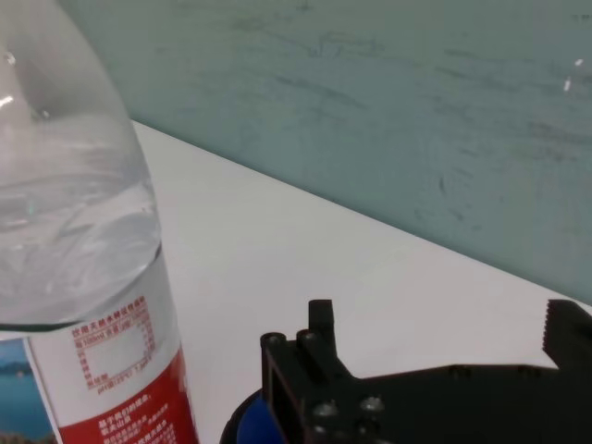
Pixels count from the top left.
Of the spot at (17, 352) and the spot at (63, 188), the spot at (17, 352) is lower.
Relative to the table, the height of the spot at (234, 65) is 0.103 metres.
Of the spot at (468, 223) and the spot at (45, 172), the spot at (45, 172) is higher.
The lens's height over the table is 0.206 metres.
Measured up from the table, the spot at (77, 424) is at 0.093 metres.
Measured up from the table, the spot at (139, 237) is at 0.137 metres.
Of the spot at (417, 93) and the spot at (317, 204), the spot at (317, 204) is lower.
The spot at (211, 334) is 0.000 metres above the table.
